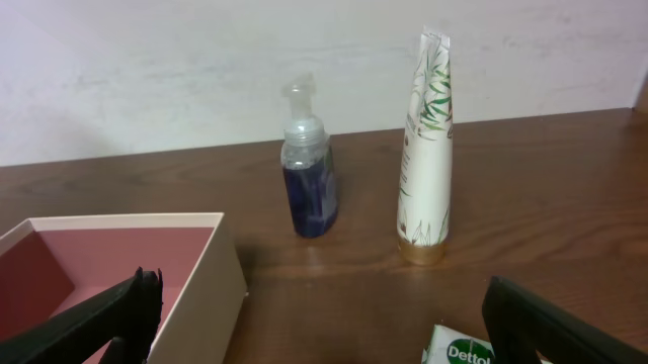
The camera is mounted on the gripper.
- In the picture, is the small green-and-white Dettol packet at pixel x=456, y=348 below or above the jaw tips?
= below
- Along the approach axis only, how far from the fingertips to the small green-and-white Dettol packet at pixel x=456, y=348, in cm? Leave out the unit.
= 7.9
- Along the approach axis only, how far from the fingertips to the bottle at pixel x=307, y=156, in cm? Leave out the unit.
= 23.5
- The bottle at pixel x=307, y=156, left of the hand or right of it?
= left
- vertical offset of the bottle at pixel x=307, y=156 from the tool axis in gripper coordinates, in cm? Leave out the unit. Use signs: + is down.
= 4.2
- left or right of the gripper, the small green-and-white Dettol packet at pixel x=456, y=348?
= right
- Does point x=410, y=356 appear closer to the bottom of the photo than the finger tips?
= yes
